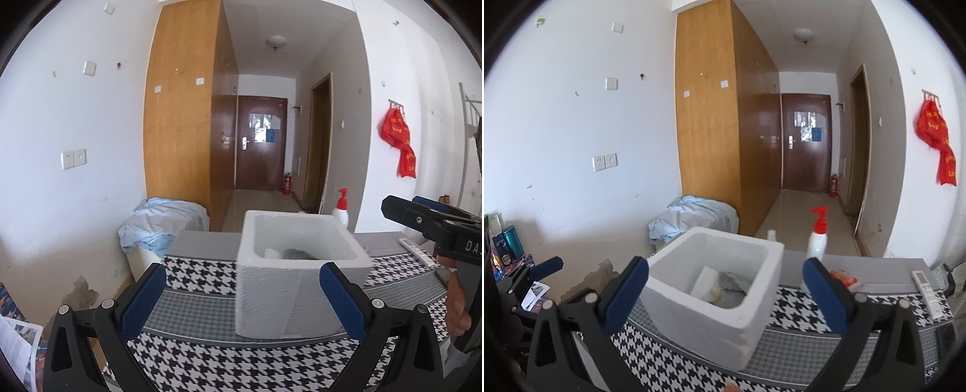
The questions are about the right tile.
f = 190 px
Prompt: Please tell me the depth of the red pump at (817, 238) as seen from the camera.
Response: Estimated at 0.333m.

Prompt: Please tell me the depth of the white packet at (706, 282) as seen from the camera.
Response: Estimated at 0.309m.

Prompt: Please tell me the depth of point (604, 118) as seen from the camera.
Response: Estimated at 0.880m.

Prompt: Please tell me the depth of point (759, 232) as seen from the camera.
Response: Estimated at 2.186m.

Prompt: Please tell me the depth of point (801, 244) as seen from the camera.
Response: Estimated at 1.862m.

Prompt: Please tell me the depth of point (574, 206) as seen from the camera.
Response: Estimated at 0.797m.

